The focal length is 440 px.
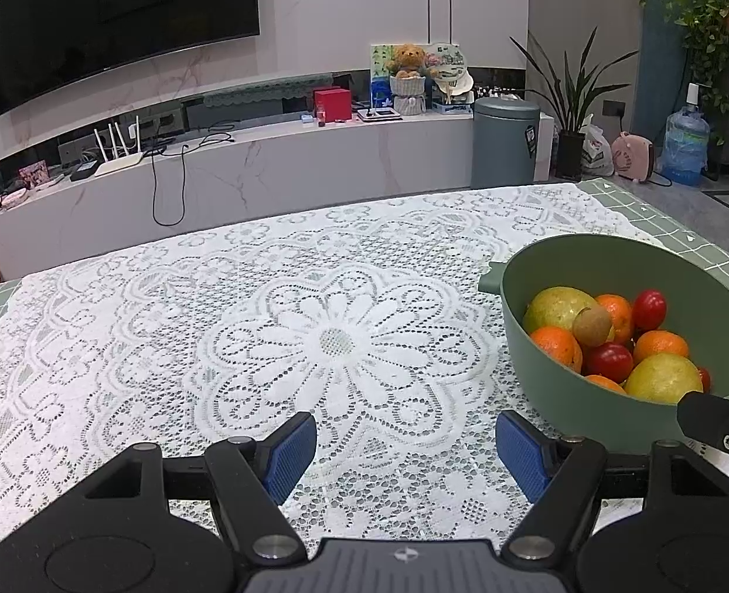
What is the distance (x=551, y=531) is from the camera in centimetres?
6.0

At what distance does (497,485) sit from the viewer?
0.791ft

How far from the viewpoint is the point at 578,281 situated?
0.335 meters

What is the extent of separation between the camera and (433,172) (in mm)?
1694

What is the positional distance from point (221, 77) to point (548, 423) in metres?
1.748

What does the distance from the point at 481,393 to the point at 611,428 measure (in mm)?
112

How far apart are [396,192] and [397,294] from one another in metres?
1.352

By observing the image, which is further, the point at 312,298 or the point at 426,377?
the point at 312,298

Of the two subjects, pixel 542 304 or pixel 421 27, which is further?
pixel 421 27

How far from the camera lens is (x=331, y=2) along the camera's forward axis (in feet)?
4.827

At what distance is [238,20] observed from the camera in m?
1.359

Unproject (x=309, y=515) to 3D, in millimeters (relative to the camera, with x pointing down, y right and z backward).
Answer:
(129, -35, -236)

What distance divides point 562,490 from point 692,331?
1.033ft

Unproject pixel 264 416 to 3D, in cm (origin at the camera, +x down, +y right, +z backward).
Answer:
(8.6, -7.3, -30.3)

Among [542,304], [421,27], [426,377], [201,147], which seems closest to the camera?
[542,304]

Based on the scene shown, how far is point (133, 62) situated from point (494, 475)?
1.785 m

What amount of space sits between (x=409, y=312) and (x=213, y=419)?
0.195 m

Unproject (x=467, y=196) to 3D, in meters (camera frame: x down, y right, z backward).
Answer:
(-0.147, 0.149, -0.618)

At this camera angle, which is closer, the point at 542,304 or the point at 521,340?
the point at 521,340

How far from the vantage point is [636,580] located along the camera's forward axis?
0.043m

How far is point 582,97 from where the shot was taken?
1.716 metres

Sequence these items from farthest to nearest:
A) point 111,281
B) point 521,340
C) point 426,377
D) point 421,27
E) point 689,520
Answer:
point 421,27
point 111,281
point 426,377
point 521,340
point 689,520

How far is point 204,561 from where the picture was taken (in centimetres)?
5.5
